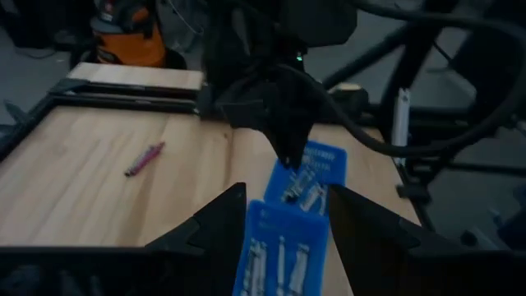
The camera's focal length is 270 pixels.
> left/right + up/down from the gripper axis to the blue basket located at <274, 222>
0.4 cm to the right, 18.0 cm down
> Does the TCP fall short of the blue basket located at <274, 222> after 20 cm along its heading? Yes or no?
Yes
